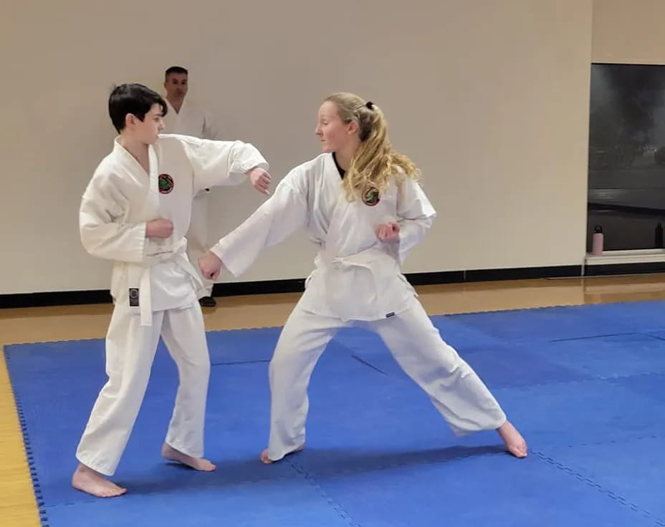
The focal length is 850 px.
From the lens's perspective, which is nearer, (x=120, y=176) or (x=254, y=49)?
(x=120, y=176)

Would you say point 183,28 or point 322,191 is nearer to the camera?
point 322,191

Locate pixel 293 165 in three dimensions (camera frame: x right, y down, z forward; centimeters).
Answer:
(-33, -83, 721)

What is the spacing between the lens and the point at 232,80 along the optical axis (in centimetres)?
696

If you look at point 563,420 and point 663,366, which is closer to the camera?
point 563,420

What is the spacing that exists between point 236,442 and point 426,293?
4.01m

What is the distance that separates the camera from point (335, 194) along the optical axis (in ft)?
10.7

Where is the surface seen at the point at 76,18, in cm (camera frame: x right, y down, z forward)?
(-195, -187, 649)

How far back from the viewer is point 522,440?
3.42 m

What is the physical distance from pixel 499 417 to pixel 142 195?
5.37ft

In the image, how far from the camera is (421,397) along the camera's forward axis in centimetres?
422

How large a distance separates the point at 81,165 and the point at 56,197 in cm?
32

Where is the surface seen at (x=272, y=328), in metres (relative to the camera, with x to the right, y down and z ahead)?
(-0.41, 0.45, 5.89)

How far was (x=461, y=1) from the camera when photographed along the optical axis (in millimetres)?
7531

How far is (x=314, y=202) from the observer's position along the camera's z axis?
3279 millimetres

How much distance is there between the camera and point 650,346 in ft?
17.3

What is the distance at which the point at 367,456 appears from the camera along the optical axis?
3.40 metres

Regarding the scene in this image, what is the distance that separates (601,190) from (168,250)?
21.2 ft

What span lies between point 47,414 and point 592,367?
9.50ft

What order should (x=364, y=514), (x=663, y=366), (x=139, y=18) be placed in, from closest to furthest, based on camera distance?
(x=364, y=514) → (x=663, y=366) → (x=139, y=18)

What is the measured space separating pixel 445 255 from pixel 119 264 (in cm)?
505

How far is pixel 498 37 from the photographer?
7.69 meters

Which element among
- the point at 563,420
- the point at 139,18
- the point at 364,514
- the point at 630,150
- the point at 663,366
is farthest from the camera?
the point at 630,150
